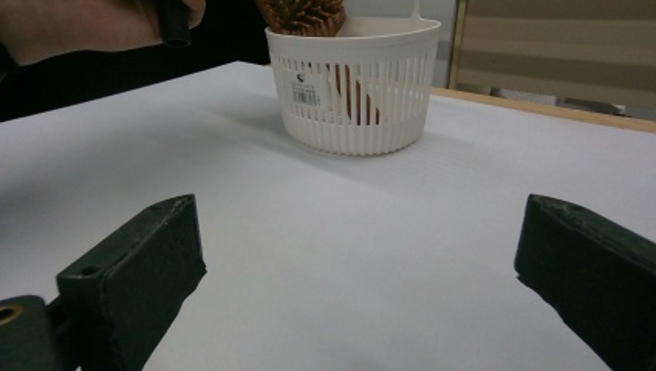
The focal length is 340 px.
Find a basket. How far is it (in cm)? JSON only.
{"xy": [353, 78], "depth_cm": 26.3}
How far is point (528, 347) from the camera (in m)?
0.147
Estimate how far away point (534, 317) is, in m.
0.159
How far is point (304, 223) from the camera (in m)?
0.230
